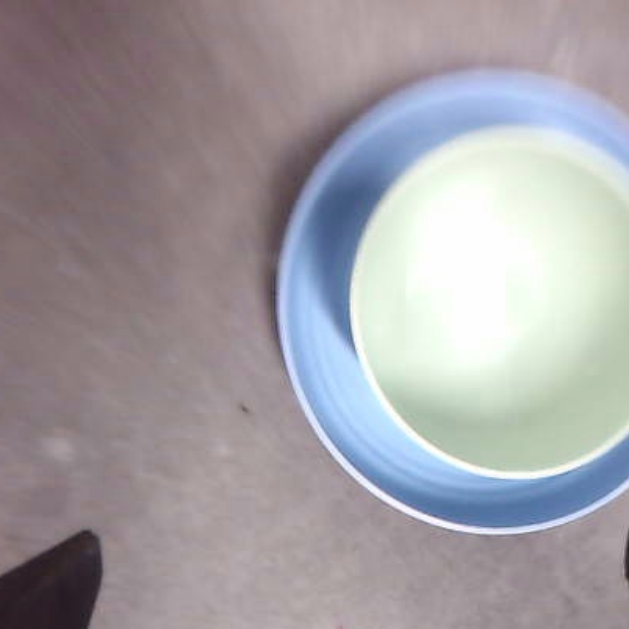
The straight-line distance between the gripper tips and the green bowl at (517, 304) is 23.9cm.
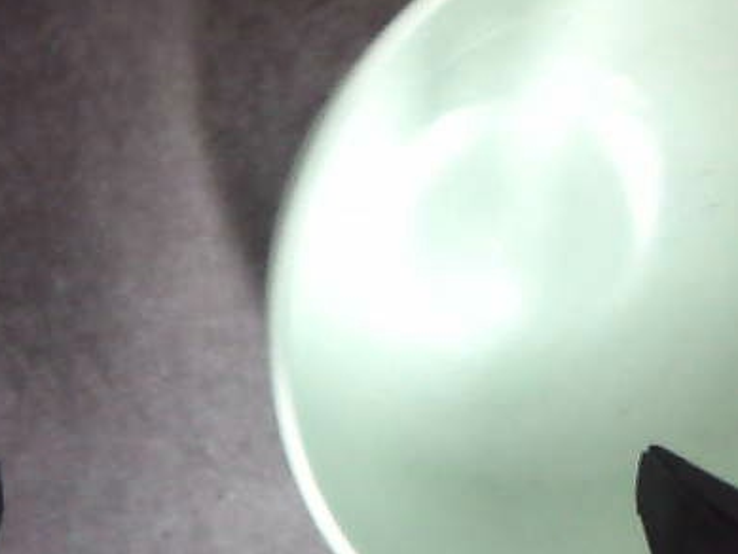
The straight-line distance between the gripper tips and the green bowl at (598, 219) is 11.0cm.
